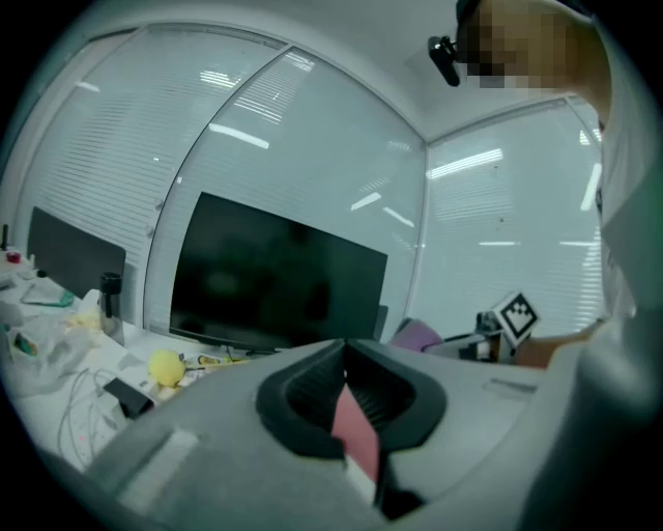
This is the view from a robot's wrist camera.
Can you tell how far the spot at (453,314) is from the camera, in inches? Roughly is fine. 29 in
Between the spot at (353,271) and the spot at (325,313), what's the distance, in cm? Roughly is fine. 17 cm
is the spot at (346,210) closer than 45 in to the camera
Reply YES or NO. YES
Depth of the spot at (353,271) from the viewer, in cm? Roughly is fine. 53 cm
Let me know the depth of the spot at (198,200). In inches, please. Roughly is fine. 12 in
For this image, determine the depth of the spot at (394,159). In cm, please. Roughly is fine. 87 cm
